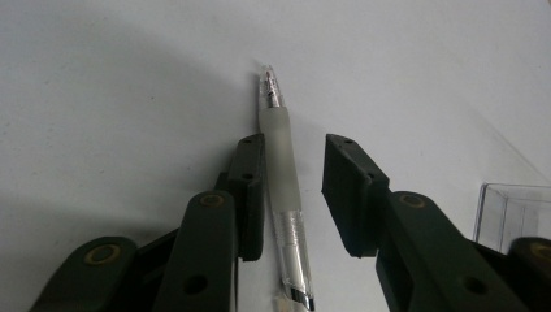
1. The spot at (263,142) closer than the spot at (306,234)?
yes
2. Let me know the depth of the spot at (190,181). Roughly is fine.
10 cm
3. The spot at (173,133) nearer to the lens than the spot at (304,20)?
yes
4. Along the viewing direction, how far away is the spot at (200,30)? Roughly is fine.
10 cm
